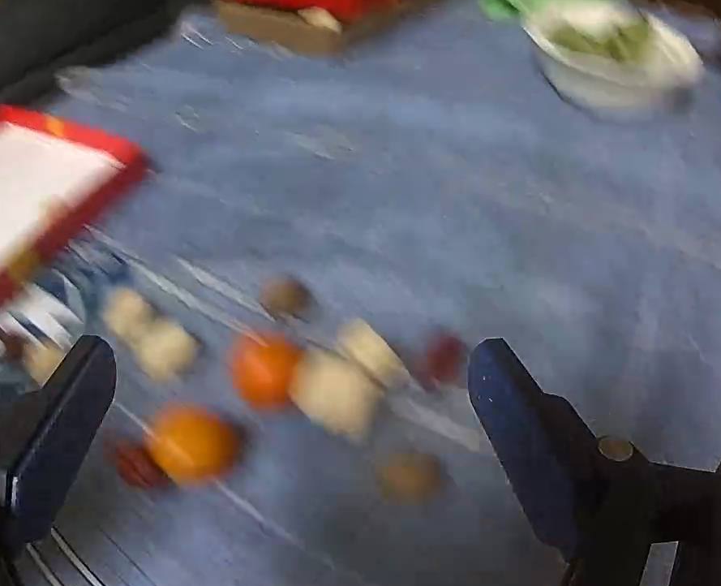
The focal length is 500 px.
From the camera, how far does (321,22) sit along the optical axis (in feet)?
1.458

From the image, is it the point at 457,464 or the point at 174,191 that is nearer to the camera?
the point at 457,464

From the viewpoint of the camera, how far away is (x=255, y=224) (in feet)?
0.985

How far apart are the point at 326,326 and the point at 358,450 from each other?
0.068 meters

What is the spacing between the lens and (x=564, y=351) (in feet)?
0.715

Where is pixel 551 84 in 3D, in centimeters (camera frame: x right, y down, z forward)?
(16.7, -16.7, 37.4)

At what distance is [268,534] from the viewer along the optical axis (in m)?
0.178

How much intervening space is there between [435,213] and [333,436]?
0.145m

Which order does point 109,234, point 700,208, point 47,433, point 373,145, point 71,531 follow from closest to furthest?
point 47,433 < point 71,531 < point 700,208 < point 109,234 < point 373,145

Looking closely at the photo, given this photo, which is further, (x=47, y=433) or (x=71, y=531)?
(x=71, y=531)

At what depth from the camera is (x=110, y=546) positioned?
6.79 inches

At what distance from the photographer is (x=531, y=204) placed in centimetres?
28.4

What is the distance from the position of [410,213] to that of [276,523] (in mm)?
186

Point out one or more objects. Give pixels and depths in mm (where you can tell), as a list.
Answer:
- tabletop (542,239): 265 mm
- red tray (104,157)

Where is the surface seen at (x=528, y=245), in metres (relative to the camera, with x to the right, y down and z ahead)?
(0.093, -0.024, 0.263)

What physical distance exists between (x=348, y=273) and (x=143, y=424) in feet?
0.427

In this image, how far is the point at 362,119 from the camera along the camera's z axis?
0.366 meters

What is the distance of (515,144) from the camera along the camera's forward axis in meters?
0.323
